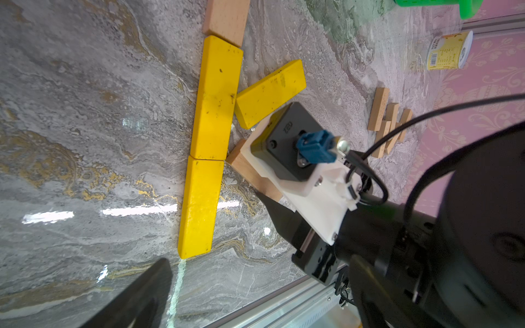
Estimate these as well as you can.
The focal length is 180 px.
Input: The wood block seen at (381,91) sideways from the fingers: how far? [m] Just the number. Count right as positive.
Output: 0.225
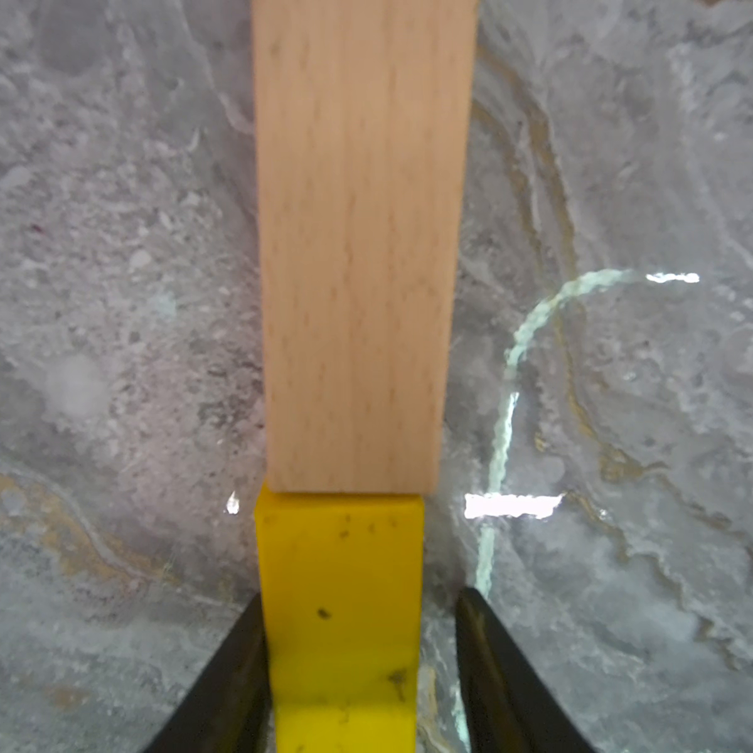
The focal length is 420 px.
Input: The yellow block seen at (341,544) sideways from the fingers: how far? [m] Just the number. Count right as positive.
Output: -0.005
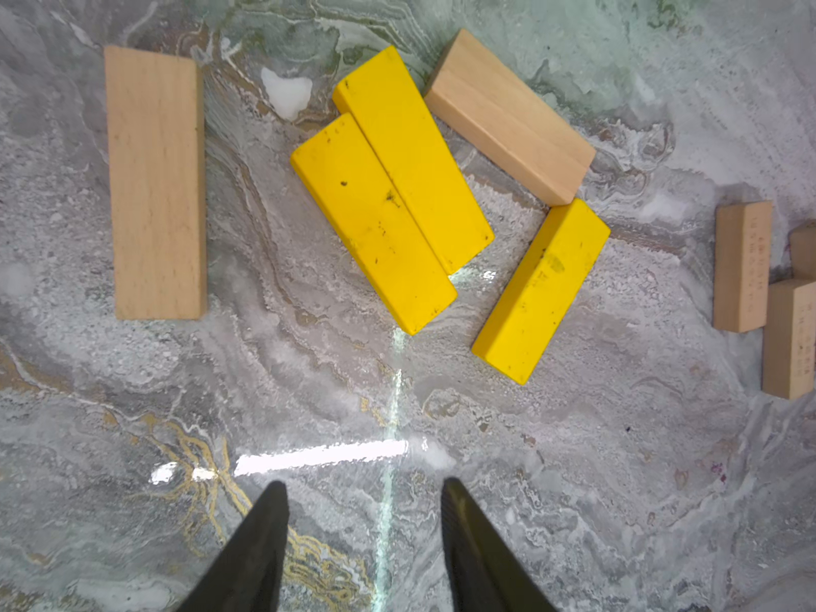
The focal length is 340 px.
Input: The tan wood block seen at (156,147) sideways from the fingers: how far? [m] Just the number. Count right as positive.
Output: -0.075
